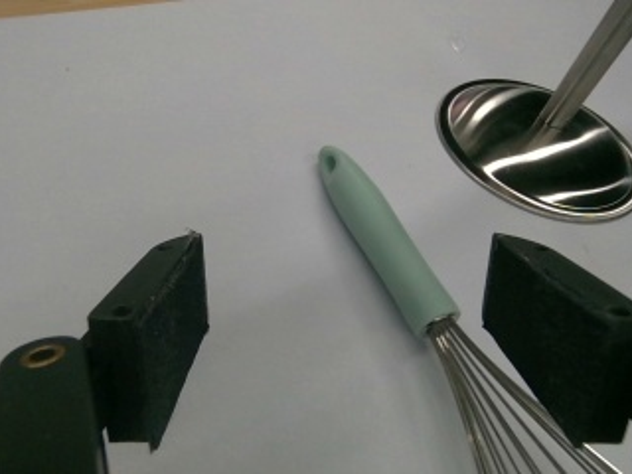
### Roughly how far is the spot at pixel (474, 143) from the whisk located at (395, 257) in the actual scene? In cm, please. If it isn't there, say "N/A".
about 13.8cm

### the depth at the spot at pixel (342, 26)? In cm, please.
about 38.0cm

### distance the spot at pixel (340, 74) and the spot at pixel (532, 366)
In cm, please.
about 29.1cm

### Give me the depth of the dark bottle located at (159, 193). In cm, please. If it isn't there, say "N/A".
N/A

